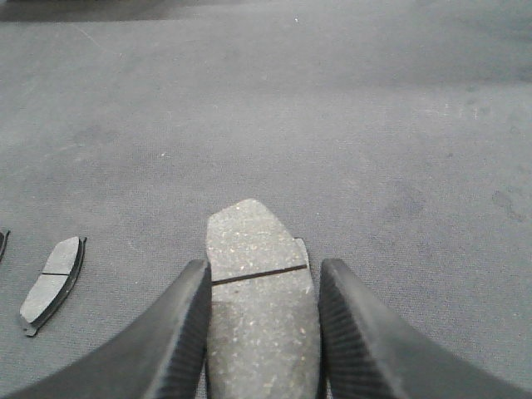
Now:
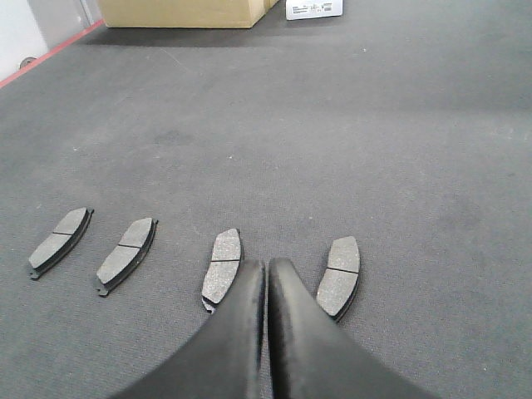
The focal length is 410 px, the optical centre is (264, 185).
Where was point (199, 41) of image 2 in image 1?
[114, 13]
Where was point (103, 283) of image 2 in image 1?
[29, 321]
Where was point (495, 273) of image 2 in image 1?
[441, 264]
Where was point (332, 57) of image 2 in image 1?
[263, 30]
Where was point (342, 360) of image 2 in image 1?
on the gripper
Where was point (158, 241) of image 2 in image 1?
[88, 263]
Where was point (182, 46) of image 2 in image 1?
[95, 20]
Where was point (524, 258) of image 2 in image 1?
[467, 246]
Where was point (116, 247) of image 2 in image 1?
[40, 276]
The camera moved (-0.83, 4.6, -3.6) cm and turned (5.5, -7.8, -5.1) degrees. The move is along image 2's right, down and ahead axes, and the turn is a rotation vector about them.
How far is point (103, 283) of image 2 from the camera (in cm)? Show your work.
In image 1: (29, 321)
Lens distortion: small
With the camera's turn undone = (29, 321) rotated by (-5.5, 7.8, 5.1) degrees = (80, 337)
Parallax in y = 337 - 283 = 54 px
Pixels from centre = 337 - 185 = 152 px
Depth = (focal length * move down - pixels from centre * move ahead) / parallax = (410 * 4.6 - 152 * (-3.6)) / 54 = (1886 - (-547.2)) / 54 = 2433.2 / 54 = 45.1 cm
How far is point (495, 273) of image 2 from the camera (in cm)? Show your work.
In image 1: (441, 264)
Lens distortion: small
With the camera's turn undone = (441, 264) rotated by (-5.5, 7.8, 5.1) degrees = (507, 333)
Parallax in y = 333 - 273 = 60 px
Pixels from centre = 333 - 185 = 148 px
Depth = (focal length * move down - pixels from centre * move ahead) / parallax = (410 * 4.6 - 148 * (-3.6)) / 60 = (1886 - (-532.8)) / 60 = 2418.8 / 60 = 40.3 cm
